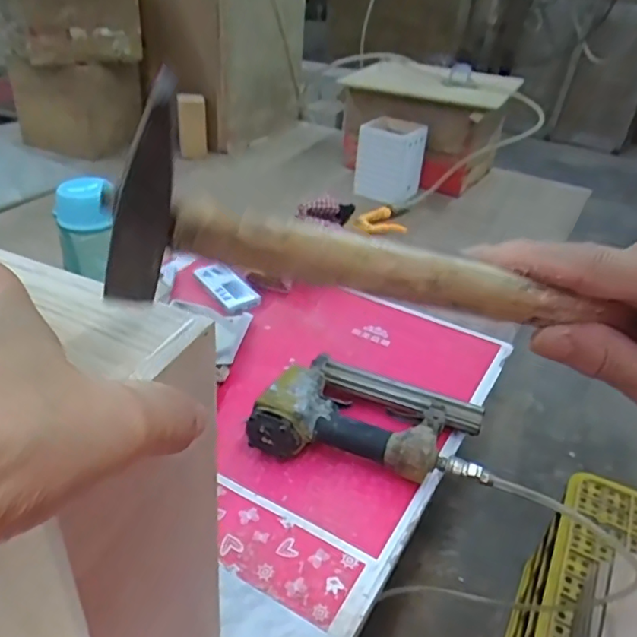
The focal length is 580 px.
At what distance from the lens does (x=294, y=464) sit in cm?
62.1

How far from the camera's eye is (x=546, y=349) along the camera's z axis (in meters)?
0.252

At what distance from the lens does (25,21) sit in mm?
1137

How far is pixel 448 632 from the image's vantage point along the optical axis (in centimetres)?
117.0

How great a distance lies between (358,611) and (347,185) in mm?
1011

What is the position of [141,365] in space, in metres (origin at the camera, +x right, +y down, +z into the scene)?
(-0.062, 0.016, 0.200)

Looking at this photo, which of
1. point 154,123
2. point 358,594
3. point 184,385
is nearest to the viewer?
point 154,123

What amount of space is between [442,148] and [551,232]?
1.647 feet

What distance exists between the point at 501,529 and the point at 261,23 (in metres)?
1.311

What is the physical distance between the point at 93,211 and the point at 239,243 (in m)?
0.497

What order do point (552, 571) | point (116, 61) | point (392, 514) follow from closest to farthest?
1. point (392, 514)
2. point (552, 571)
3. point (116, 61)

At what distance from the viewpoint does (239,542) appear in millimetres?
538

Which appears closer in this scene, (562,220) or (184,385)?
(184,385)

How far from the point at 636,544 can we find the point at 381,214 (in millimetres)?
751

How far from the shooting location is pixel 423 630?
117.7 cm

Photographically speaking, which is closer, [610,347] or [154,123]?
[154,123]

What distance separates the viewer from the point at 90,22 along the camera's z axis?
118.4 centimetres

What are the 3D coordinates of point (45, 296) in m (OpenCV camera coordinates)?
(-0.109, -0.009, 0.230)

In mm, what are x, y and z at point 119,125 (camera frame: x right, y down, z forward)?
(-478, -464, 1386)

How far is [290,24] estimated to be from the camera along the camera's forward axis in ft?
4.914

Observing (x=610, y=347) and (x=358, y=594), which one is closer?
(x=610, y=347)

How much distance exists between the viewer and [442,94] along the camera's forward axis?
4.397 ft

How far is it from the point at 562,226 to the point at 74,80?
4.089 feet
